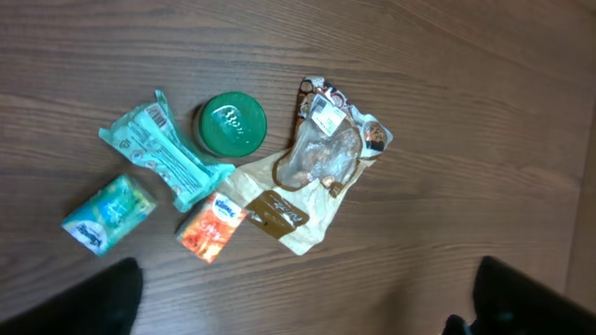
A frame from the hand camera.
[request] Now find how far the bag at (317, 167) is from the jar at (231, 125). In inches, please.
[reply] 5.7 in
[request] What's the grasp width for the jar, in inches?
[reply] 2.6 in
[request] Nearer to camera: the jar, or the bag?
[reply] the jar
